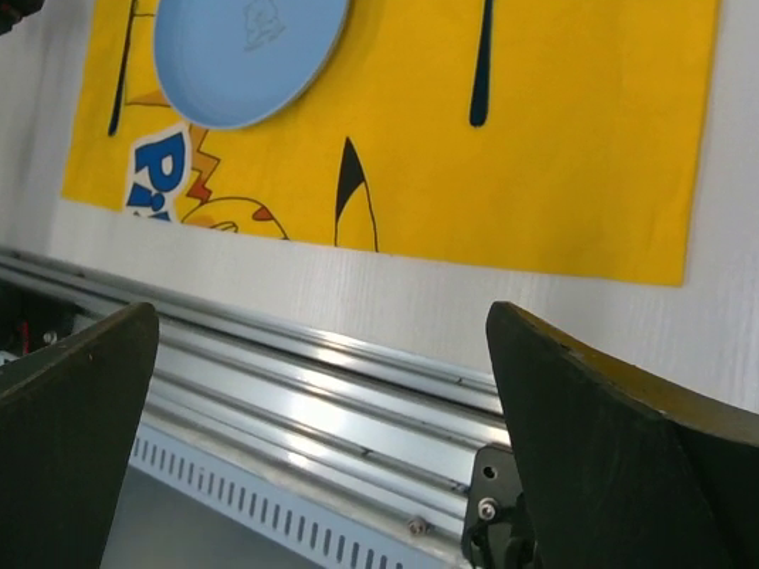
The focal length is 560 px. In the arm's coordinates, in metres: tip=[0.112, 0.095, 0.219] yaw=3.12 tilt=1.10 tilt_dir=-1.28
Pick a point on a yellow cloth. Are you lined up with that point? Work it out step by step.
Yellow cloth: pixel (572, 182)
Going straight down, the gripper lands at: (511, 312)
Gap right in the picture ≈ 0.038 m
Gap up in the picture ≈ 0.075 m
Picture right, in the arm's axes = (cos(yaw), sin(yaw)) = (cos(3.12), sin(3.12)) = (-1.000, 0.022)
Picture up, in the arm's axes = (-sin(yaw), cos(yaw)) = (-0.022, -1.000)
Move = gap right × picture right + gap up × picture up = 0.038 × (-1.000, 0.022) + 0.075 × (-0.022, -1.000) = (-0.040, -0.074) m
Target = tip + move = (0.112, 0.095) + (-0.040, -0.074) = (0.072, 0.021) m
Length of the move = √((-0.040)² + (-0.074)²) = 0.084 m
Lined up (within 0.02 m)? 0.084 ≥ 0.02, so no
